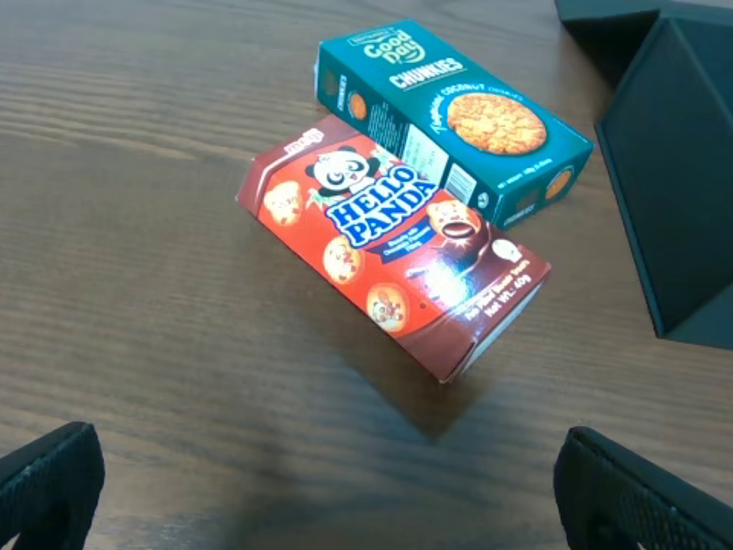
<question>Longest visible extent of the box at pixel (405, 249)? Roughly is fine.</question>
<answer>5 in</answer>
<question>camera to the box at pixel (405, 249) distance pls
Roughly is fine.</question>
<answer>9 in</answer>
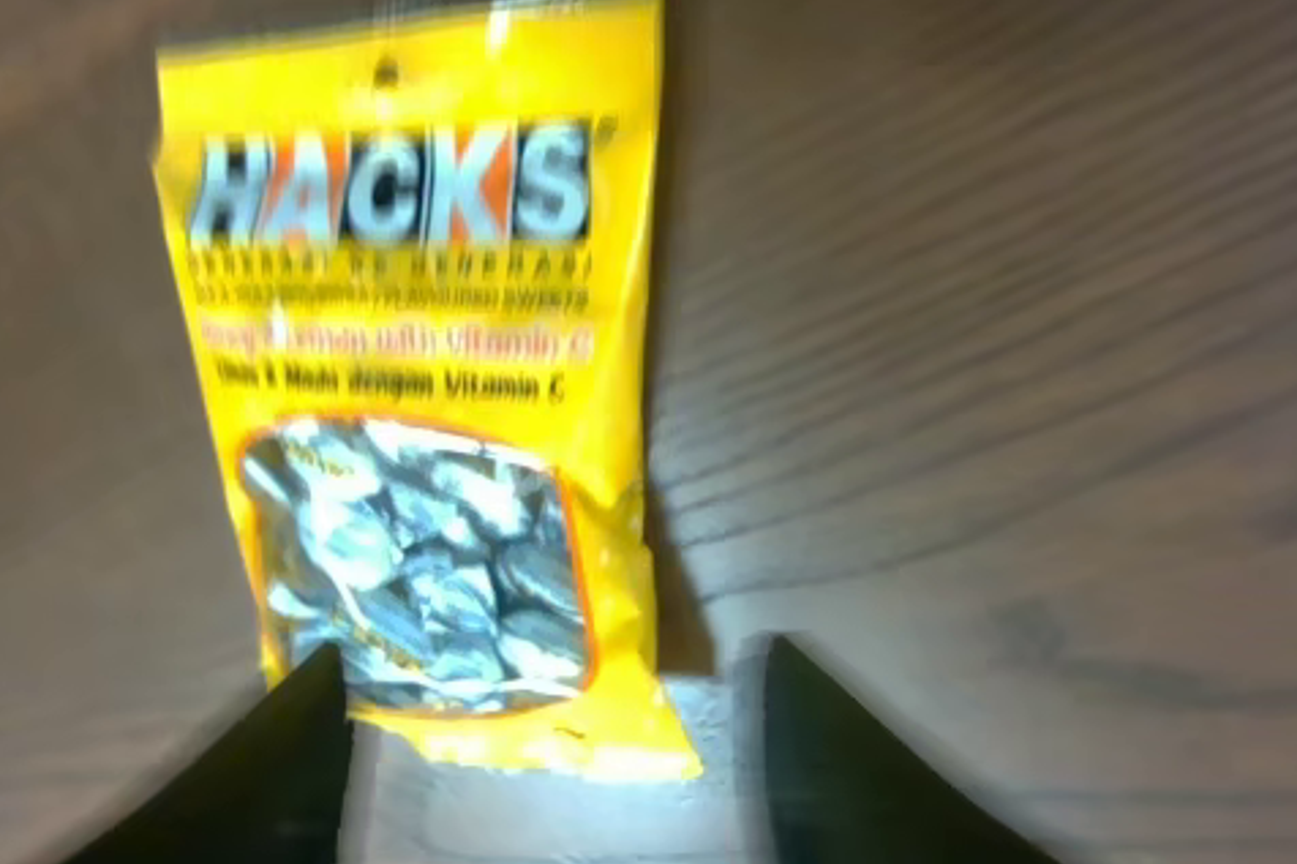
<question>Longest visible extent of the yellow bag? Roughly is fine.</question>
<answer>7 in</answer>
<question>camera to the yellow bag distance pls
Roughly is fine.</question>
<answer>7 in</answer>
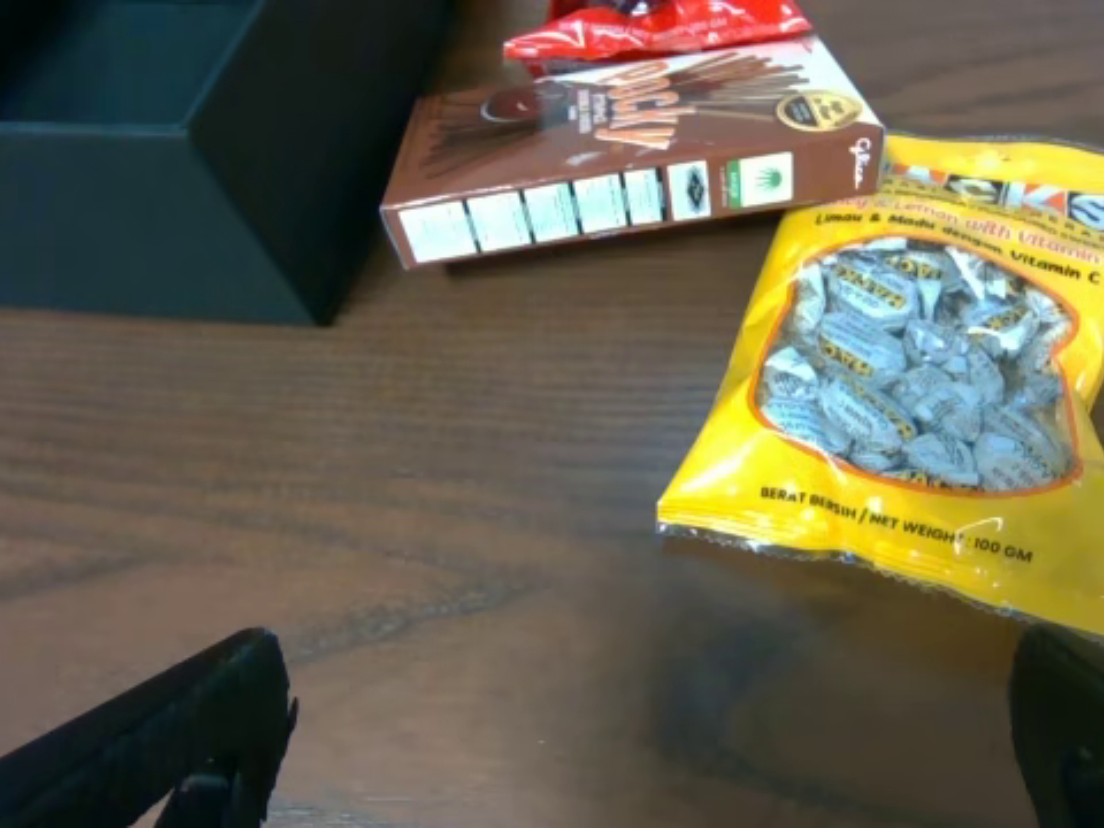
<question>camera to the box at pixel (652, 146) distance pls
Roughly is fine.</question>
<answer>9 in</answer>
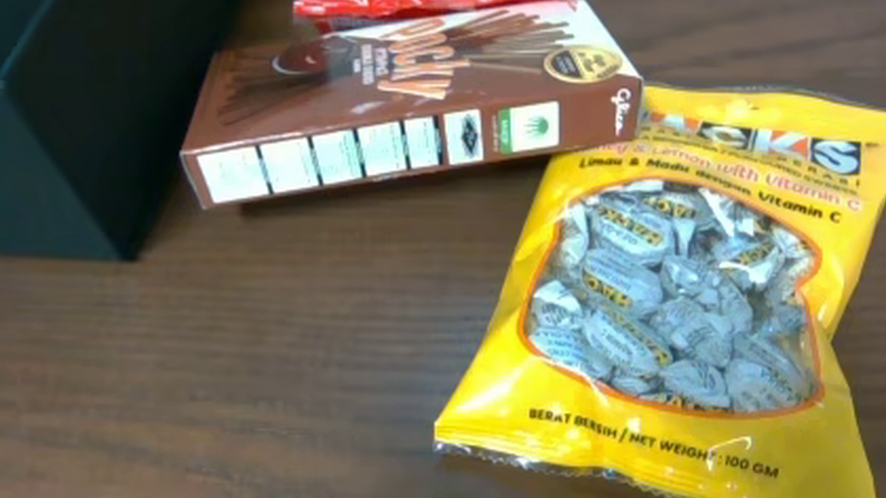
<question>camera to the yellow bag distance pls
Roughly is fine.</question>
<answer>7 in</answer>
